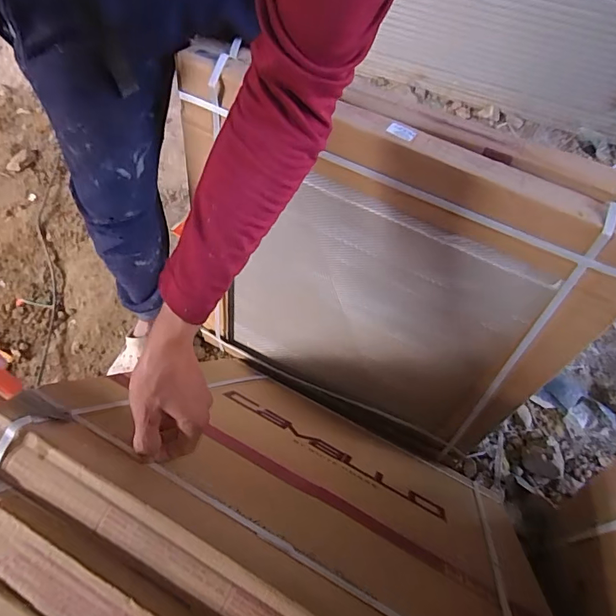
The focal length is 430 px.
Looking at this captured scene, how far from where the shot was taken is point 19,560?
1.136 feet

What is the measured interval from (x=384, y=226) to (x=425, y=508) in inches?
16.18

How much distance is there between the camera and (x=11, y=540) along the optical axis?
13.83 inches

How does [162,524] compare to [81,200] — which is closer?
[162,524]

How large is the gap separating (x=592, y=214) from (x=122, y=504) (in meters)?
0.522

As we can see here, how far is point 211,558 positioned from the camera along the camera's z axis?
1.119ft

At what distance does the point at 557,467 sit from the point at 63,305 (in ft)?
3.980

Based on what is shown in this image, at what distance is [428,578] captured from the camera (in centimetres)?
43.9

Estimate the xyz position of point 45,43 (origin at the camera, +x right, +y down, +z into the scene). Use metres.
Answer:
(-0.287, -0.290, 0.485)

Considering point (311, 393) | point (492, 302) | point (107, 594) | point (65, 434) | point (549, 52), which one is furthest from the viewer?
point (549, 52)

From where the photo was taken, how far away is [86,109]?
1.783ft

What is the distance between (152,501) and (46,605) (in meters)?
0.097

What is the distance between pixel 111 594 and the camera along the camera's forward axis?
0.328 m

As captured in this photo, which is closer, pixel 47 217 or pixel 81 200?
pixel 81 200

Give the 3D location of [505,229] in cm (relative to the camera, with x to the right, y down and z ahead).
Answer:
(22.0, -8.7, 46.7)

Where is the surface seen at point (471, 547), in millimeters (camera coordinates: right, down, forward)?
(215, 314, 552)

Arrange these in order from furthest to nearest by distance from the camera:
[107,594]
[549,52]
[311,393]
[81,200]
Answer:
[549,52], [311,393], [81,200], [107,594]

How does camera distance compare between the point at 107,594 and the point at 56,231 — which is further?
the point at 56,231

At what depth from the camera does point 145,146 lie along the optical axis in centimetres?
62.6

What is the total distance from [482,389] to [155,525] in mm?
499

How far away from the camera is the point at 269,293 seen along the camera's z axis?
0.757 m

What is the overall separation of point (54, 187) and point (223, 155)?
1155 millimetres

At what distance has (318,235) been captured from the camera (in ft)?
2.034
